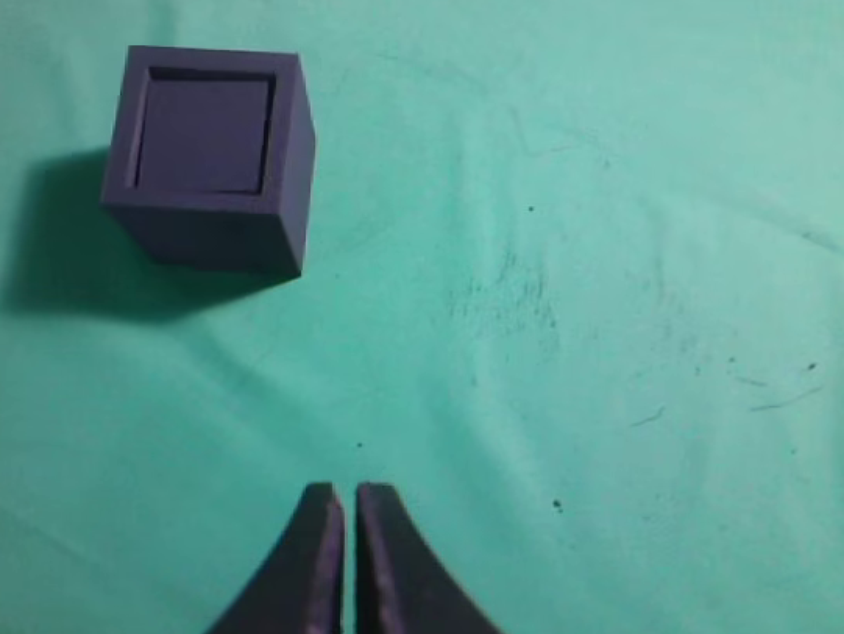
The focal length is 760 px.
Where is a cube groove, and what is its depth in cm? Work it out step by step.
Pixel: (286, 189)
Endpoints: (199, 268), (221, 50)
Apparent size = √((221 − 199)² + (268 − 50)²) = 219 px
Real size ≈ 11.0 cm
Distance = focal length × real size ÷ apparent size = 760 × 11.0 ÷ 219 = 38.2 cm
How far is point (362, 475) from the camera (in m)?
0.38
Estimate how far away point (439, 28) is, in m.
0.45
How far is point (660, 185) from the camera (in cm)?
41.3
